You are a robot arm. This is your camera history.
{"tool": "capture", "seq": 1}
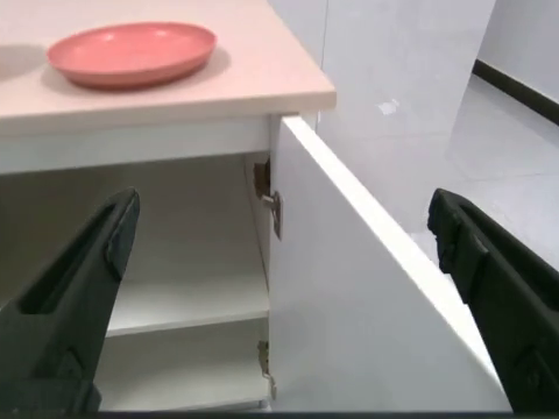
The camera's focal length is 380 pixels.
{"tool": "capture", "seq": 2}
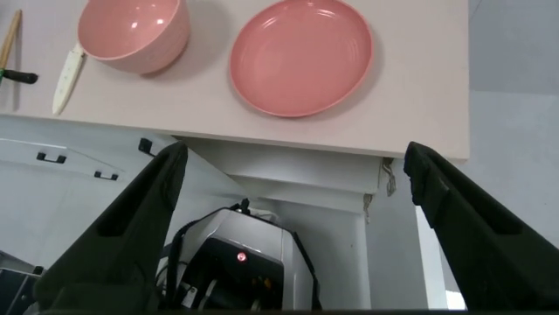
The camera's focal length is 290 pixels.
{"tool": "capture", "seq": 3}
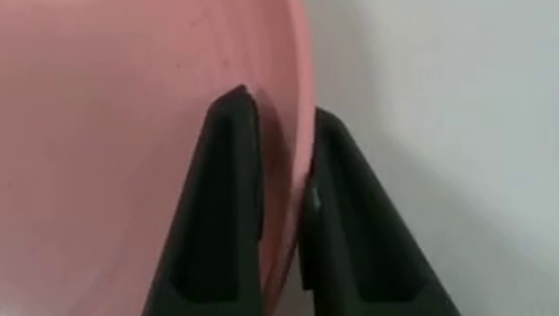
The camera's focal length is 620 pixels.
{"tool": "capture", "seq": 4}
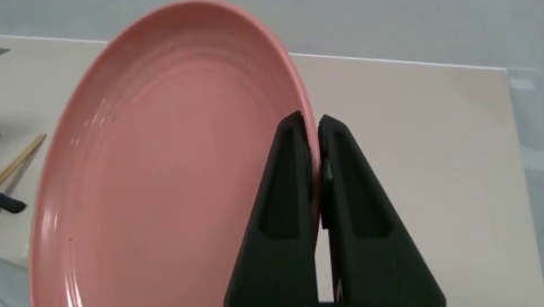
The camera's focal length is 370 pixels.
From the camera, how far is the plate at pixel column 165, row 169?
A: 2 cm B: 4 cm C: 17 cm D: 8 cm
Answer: C
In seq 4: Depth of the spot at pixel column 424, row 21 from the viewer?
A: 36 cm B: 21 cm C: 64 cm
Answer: C
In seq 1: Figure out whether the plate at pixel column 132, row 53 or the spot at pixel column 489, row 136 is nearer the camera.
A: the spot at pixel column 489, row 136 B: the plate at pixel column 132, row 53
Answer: B
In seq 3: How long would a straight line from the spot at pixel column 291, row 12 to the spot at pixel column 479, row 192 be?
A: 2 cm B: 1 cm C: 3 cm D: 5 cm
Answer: D
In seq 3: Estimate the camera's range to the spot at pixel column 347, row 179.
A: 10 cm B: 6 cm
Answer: A
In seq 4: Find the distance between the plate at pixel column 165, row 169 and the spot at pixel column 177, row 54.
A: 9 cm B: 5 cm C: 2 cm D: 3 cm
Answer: B
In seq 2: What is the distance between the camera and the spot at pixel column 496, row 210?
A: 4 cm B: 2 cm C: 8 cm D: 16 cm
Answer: C
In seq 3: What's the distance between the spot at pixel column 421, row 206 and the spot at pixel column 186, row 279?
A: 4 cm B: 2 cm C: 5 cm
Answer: C
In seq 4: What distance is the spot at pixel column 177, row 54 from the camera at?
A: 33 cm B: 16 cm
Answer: B
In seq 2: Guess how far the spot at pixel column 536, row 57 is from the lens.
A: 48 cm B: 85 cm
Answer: B
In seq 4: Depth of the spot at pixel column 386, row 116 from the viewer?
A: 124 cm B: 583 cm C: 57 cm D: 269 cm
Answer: C
